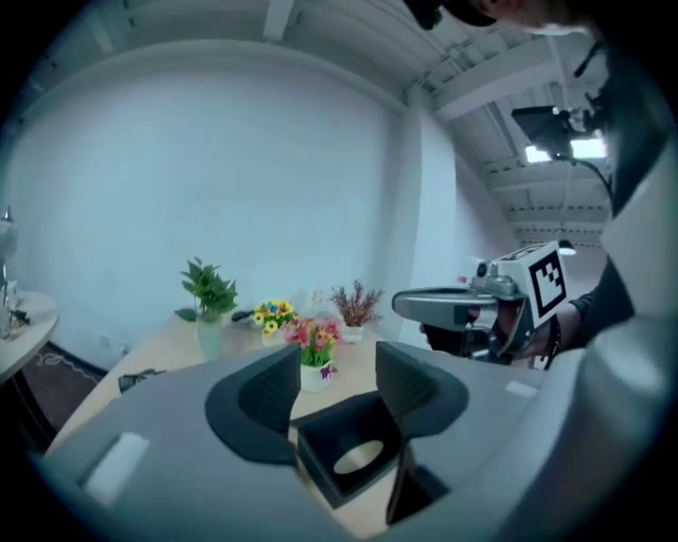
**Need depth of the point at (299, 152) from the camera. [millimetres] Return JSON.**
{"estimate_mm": 822}

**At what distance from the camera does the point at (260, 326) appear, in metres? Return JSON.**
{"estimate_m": 0.679}

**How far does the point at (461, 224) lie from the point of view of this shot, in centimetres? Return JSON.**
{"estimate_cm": 153.8}

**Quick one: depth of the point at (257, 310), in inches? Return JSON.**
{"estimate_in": 21.0}

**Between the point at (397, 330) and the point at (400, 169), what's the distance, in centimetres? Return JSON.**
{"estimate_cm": 126.1}

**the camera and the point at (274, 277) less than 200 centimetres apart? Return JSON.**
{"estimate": true}

